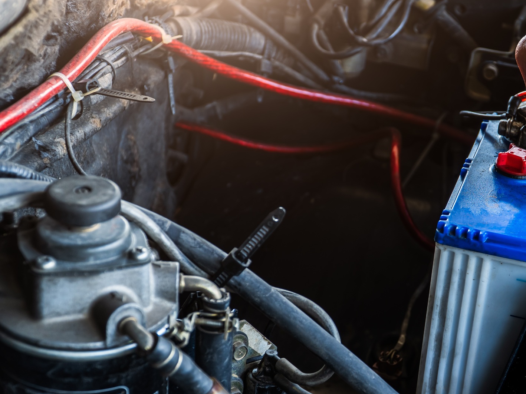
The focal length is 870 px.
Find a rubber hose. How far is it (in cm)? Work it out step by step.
Pixel: (219, 35)
Opposite edges: (166, 22), (288, 58)
Apparent span = sqrt((288 - 166)^2 + (58 - 22)^2) = 127 px
Real span: about 17.4 cm
Depth = focal length * real span / apparent span = 870 * 17.4 / 127 = 119.2 cm
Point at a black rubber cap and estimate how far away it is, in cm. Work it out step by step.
Pixel: (82, 200)
Opposite edges: (43, 201), (120, 199)
Apparent span = sqrt((120 - 43)^2 + (201 - 199)^2) = 77 px
Real span: about 5.4 cm
Depth = focal length * real span / apparent span = 870 * 5.4 / 77 = 61.0 cm
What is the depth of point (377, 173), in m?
1.502
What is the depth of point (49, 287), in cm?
62.0
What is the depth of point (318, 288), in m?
1.304
